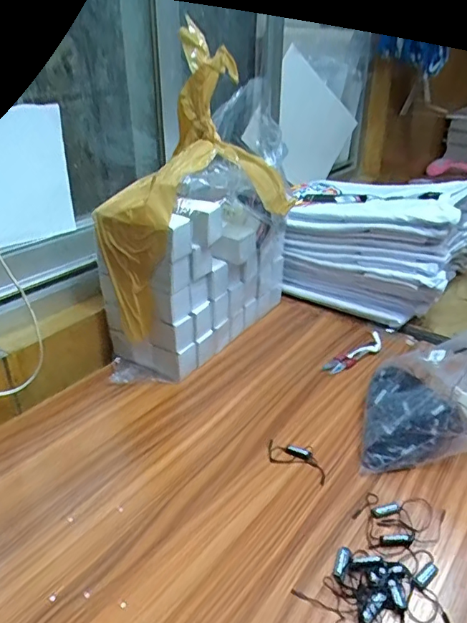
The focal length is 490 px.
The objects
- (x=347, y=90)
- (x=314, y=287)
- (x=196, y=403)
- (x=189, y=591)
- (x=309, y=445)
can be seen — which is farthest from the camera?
(x=347, y=90)

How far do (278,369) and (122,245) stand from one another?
27.1cm

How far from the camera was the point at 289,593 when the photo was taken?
410 millimetres

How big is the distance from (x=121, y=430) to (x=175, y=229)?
0.794ft

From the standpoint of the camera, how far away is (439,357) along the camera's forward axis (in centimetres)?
55.5

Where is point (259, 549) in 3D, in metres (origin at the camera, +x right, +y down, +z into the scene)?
(0.024, 0.214, 0.444)

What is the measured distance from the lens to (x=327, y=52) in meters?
1.065

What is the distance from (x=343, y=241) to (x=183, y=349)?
12.16 inches

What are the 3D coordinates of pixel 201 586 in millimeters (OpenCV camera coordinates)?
(-27, 230, 412)

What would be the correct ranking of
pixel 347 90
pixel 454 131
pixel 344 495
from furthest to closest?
pixel 454 131 > pixel 347 90 > pixel 344 495

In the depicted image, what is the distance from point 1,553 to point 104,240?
35.7cm

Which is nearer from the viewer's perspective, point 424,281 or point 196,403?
point 196,403

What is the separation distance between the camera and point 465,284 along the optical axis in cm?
91.7

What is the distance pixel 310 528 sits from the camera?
1.536 ft

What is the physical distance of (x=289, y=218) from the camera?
2.635 ft

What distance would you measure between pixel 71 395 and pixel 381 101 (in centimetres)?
110.2

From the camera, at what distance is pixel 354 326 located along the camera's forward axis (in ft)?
2.584

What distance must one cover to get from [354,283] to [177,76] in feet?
1.398

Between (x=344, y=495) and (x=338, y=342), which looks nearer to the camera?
(x=344, y=495)

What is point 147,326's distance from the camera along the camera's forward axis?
640 millimetres

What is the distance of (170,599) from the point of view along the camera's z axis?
1.317 ft

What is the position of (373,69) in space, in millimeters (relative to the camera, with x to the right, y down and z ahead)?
(344, -594, 1212)

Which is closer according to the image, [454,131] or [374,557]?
[374,557]
